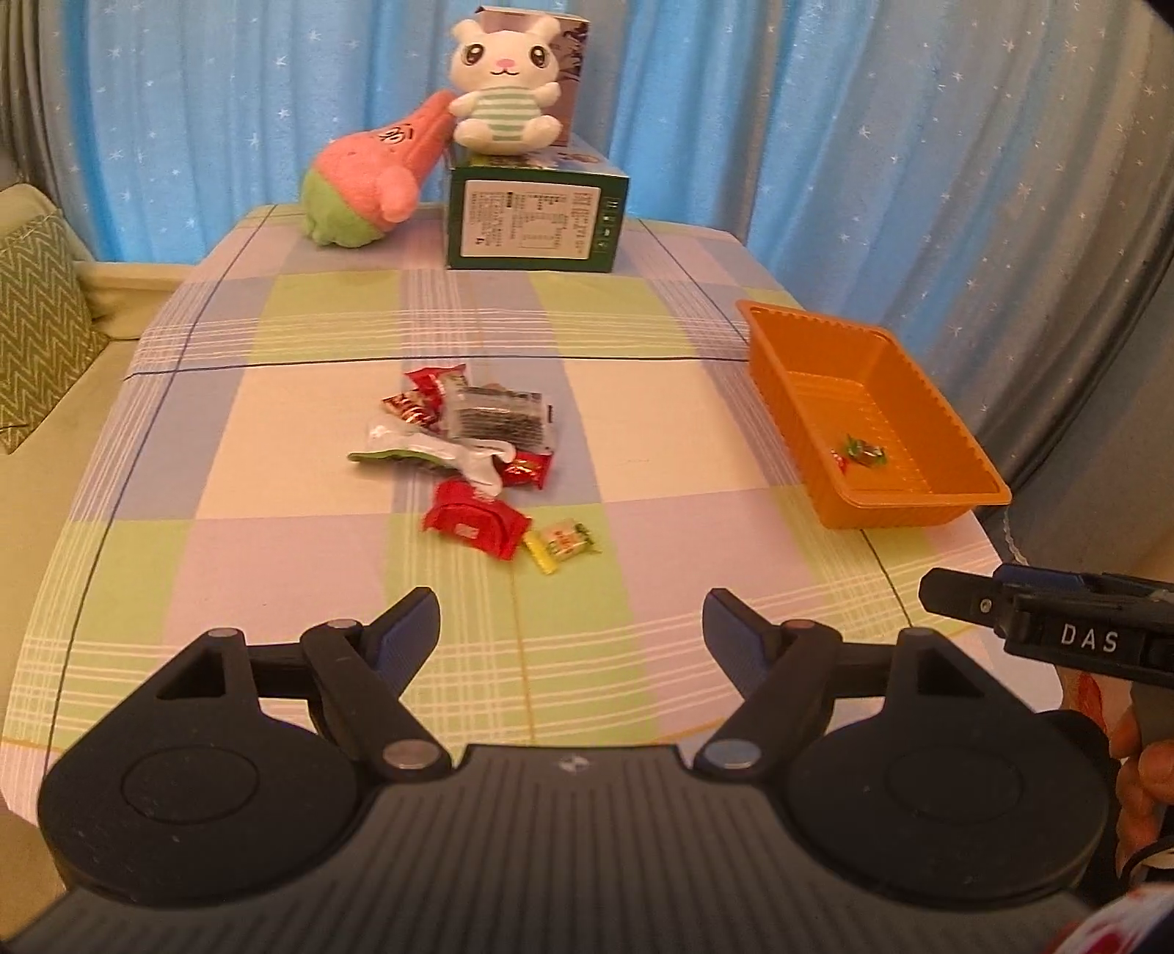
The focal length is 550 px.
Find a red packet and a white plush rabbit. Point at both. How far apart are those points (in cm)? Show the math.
Red packet: at (474, 519), depth: about 34.0 cm
White plush rabbit: at (504, 88), depth: about 50.2 cm
Difference in the image plane: about 45.1 cm
Depth difference = 50.2 - 34.0 = 16.2 cm
Total distance = sqrt(difference in the image plane^2 + depth difference^2) = sqrt(45.1^2 + 16.2^2) = 47.9 cm
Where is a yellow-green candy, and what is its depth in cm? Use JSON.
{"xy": [560, 546], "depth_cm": 35.1}
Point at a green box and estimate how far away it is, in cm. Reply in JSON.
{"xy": [536, 221], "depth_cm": 58.8}
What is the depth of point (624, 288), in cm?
63.4
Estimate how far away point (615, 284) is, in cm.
63.8
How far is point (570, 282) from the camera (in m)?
0.62
